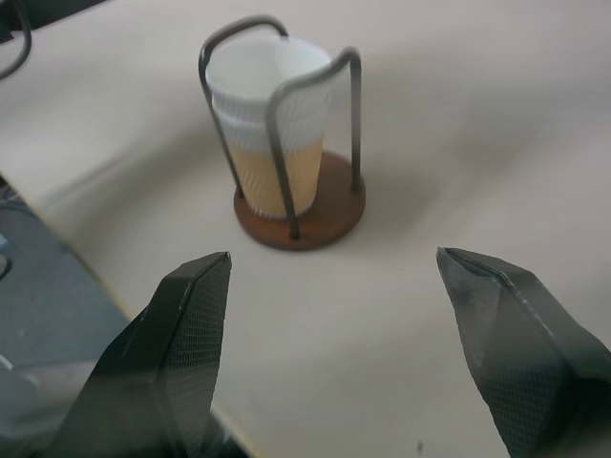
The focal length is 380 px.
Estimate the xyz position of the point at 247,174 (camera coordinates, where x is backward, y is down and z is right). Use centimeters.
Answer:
(-25.4, -3.7, -3.5)

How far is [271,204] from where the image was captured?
0.272 meters

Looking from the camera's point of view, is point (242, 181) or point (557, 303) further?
point (242, 181)

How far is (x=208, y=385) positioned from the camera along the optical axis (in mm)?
79

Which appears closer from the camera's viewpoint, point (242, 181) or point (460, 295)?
point (460, 295)

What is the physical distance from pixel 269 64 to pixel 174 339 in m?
0.206

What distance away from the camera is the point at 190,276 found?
78 millimetres

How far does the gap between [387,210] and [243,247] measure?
0.113 meters

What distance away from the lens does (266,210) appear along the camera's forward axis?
281 millimetres

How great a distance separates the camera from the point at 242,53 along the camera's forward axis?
227mm

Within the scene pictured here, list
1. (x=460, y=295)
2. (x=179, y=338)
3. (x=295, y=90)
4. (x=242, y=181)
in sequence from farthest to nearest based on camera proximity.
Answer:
(x=242, y=181) > (x=295, y=90) > (x=460, y=295) > (x=179, y=338)

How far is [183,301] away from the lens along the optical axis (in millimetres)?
70

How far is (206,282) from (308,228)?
0.202 metres

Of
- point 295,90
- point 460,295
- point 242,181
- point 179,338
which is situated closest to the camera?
point 179,338

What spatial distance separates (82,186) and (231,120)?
21.2 centimetres

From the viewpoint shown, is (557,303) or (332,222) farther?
(332,222)

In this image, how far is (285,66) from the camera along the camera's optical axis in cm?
23.0

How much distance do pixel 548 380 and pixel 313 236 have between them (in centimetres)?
22.0

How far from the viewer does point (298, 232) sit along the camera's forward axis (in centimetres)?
27.4

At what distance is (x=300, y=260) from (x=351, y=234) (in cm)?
4.4

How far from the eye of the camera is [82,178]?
35.8 centimetres

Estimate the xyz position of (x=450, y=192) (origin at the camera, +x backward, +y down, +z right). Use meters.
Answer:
(-0.296, -0.029, 0.118)

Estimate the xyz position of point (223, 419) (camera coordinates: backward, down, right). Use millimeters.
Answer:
(-214, 108, -43)
